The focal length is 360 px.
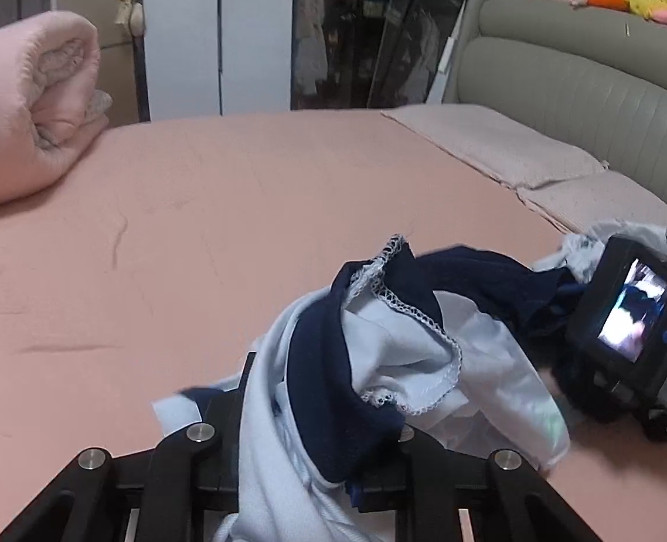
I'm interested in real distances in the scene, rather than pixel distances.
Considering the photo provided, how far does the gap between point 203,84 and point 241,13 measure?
1.447 feet

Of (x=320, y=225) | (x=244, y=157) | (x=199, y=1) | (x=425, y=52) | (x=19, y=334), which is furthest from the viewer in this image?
(x=425, y=52)

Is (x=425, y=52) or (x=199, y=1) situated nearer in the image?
(x=199, y=1)

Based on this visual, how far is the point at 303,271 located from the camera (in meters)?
0.454

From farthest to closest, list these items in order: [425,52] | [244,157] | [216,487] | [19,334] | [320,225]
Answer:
[425,52], [244,157], [320,225], [19,334], [216,487]

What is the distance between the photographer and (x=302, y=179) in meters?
0.680

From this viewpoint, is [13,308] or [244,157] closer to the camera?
[13,308]

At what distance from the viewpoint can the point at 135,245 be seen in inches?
18.43

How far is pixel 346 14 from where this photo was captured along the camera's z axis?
5.572 ft

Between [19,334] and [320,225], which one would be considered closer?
[19,334]

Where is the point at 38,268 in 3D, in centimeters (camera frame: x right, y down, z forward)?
(-43.0, -0.2, 40.3)

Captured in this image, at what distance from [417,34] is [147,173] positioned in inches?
77.55

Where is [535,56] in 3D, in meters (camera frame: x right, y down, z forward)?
(0.750, -0.757, 0.989)

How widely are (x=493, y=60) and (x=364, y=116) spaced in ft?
1.996

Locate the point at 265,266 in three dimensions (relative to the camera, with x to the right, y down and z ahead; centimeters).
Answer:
(-8.6, -0.6, 45.8)

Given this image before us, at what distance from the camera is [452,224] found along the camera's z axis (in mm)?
590

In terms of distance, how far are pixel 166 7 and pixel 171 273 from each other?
1.728m

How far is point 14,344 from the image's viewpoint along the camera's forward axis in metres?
0.294

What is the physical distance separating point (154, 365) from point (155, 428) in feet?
0.238

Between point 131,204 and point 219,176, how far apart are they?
18.3 cm

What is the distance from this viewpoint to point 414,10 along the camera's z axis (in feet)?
5.811

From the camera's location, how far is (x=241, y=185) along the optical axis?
2.101 feet

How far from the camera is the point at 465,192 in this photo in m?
0.706
